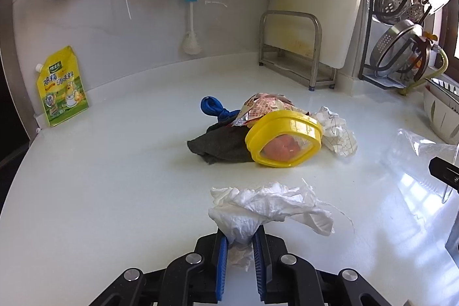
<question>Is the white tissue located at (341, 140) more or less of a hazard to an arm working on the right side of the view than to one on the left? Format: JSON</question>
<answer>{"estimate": "more"}</answer>
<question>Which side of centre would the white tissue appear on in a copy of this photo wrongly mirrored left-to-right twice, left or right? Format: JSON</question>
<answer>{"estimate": "right"}</answer>
